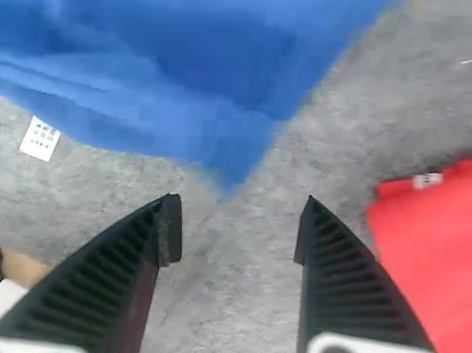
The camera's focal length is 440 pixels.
Operator: width of the white label? [centimetres] Answer in JSON.
Robot: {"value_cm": 1.6}
Operator: Camera-to-red shirt range? [centimetres] Answer in JSON.
Robot: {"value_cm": 20.3}
Operator: In this picture, how far from the camera is the white label? [centimetres] Answer in JSON.
Robot: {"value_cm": 21.5}
